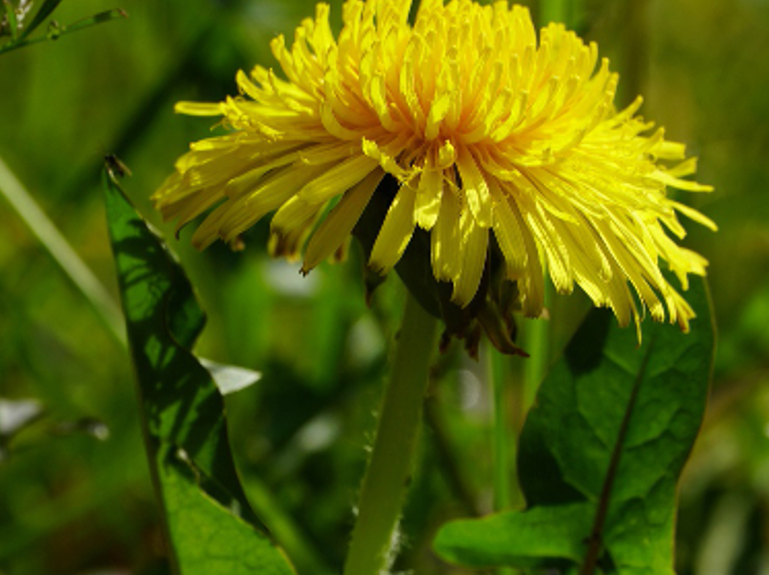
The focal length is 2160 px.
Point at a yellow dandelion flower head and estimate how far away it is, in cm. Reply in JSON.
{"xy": [450, 155], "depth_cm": 16.1}
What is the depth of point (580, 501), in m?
0.186
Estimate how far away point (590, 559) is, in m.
0.186
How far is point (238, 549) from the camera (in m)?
0.177
